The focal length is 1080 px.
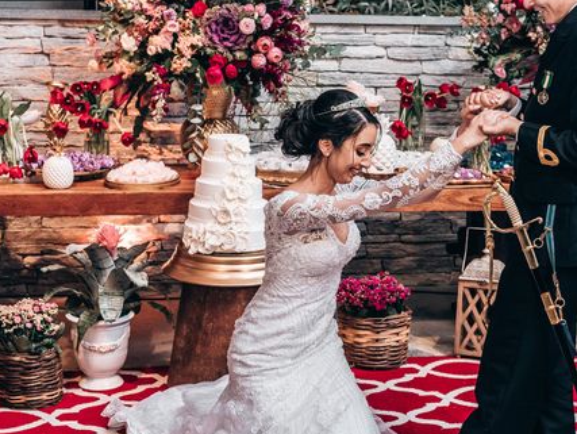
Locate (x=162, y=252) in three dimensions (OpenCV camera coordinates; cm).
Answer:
(-76, 21, 647)

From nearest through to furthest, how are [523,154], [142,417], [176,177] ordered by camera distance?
[523,154] → [142,417] → [176,177]

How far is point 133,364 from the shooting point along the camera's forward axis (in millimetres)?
5418

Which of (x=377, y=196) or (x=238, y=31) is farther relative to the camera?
(x=238, y=31)

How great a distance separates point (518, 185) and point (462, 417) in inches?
58.2

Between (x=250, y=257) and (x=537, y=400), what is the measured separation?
1.58 meters

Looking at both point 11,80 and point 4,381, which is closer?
point 4,381

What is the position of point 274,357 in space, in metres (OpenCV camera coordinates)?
(-0.05, 0.50, 3.85)

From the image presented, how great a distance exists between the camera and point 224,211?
471cm

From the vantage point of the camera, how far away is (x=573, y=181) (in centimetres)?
348

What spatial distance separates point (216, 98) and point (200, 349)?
1247mm

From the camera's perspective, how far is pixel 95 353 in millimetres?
4982

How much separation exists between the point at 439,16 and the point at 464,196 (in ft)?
4.70

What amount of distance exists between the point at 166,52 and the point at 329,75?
1.42 metres

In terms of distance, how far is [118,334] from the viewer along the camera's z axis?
5.04 meters

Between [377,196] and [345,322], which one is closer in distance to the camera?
[377,196]

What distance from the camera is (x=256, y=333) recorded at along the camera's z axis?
3.88m

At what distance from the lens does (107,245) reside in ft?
16.8

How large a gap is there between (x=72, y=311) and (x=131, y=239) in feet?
3.40

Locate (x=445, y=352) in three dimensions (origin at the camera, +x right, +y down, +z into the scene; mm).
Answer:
(825, 712, 5704)

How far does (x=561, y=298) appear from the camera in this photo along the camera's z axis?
346 centimetres

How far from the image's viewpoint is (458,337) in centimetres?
556

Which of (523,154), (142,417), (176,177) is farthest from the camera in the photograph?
(176,177)
